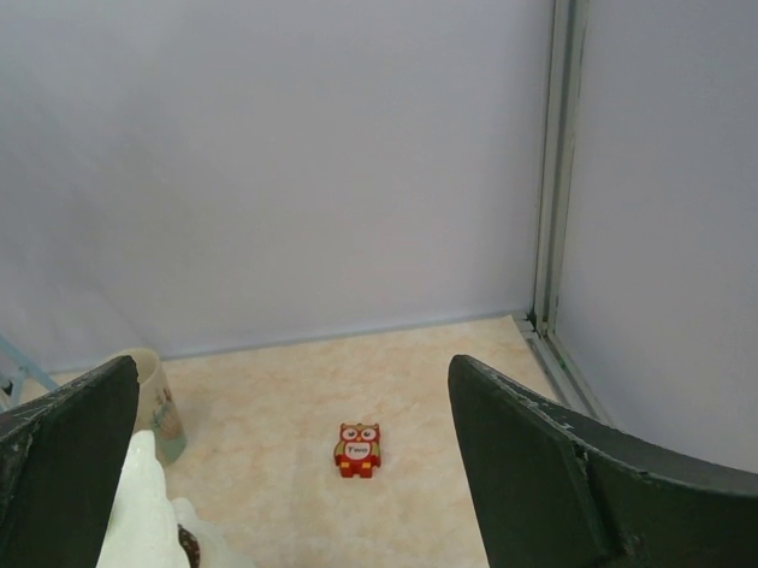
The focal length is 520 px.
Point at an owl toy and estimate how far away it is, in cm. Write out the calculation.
Position in the image: (356, 451)
Endpoints: (335, 450), (379, 450)
Apparent size = 379 − 335 = 44 px
Actual size ≈ 5.3 cm
Depth = focal length × actual size ÷ apparent size = 520 × 5.3 ÷ 44 = 62.6 cm
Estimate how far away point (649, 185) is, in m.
0.531
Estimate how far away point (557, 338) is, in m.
0.801
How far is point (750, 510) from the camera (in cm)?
5.2
